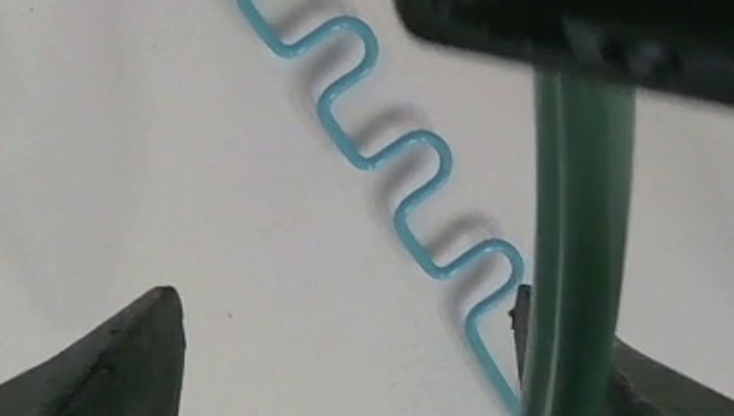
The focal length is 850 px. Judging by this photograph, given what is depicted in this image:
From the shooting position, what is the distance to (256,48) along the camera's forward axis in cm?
29.5

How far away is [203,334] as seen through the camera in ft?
0.940

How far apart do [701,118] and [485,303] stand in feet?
0.398

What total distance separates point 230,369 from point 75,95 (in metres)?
0.106

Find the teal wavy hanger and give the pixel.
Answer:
[367,42]

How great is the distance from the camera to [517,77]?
1.057 ft

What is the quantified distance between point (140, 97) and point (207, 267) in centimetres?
6.2

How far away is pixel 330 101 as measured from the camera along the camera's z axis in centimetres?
30.1

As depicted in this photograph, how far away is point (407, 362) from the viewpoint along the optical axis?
306 millimetres

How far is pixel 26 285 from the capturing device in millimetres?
272

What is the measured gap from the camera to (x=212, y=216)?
0.289 m

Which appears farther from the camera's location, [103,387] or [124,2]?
[124,2]

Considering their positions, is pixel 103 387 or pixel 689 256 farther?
pixel 689 256

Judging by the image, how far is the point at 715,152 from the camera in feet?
1.135

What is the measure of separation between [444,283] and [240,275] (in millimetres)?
75

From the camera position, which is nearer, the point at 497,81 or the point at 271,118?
the point at 271,118

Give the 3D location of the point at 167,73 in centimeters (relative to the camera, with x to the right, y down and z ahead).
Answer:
(-6.8, -4.6, 28.6)

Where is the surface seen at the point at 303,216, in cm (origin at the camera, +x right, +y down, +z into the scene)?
(-2.3, 0.3, 29.7)
